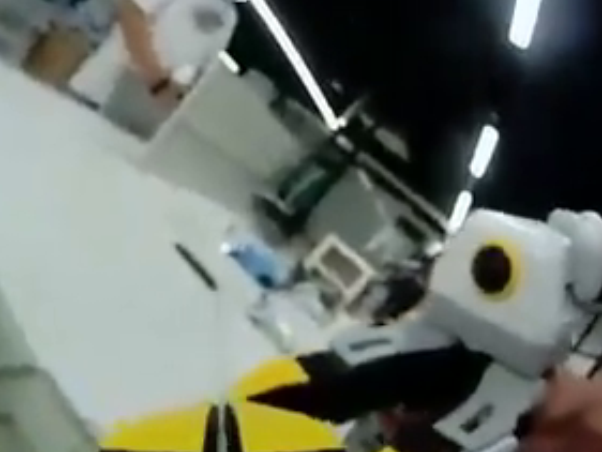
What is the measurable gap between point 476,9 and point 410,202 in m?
3.01

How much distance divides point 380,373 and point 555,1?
2.97m

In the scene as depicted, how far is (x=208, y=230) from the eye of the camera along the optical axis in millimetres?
1155

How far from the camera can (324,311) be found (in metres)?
1.23

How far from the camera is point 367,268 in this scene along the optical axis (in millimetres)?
1421

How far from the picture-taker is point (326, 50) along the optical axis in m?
4.95

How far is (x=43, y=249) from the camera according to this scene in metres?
0.45

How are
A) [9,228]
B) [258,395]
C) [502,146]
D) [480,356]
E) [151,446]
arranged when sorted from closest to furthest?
[151,446], [258,395], [480,356], [9,228], [502,146]

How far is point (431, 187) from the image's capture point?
5551 millimetres

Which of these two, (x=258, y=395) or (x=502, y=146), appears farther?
(x=502, y=146)

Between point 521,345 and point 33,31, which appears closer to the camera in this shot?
point 521,345

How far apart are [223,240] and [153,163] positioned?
0.30 meters

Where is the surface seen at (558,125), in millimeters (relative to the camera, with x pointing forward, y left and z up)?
(3284, -2166, 782)

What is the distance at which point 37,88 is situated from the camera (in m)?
1.03

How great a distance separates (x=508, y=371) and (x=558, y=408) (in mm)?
53

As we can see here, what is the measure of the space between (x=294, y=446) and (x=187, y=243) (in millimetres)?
863

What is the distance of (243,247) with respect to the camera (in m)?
1.20

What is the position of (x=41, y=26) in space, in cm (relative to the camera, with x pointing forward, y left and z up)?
(255.1, 173.4, 138.6)

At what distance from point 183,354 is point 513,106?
383.1 cm

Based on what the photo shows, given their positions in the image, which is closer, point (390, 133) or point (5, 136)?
point (5, 136)

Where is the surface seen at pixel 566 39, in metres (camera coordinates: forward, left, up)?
(2.465, -1.818, 1.168)

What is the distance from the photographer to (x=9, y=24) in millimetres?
2321

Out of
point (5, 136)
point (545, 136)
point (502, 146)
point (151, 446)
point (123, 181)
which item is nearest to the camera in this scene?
point (151, 446)
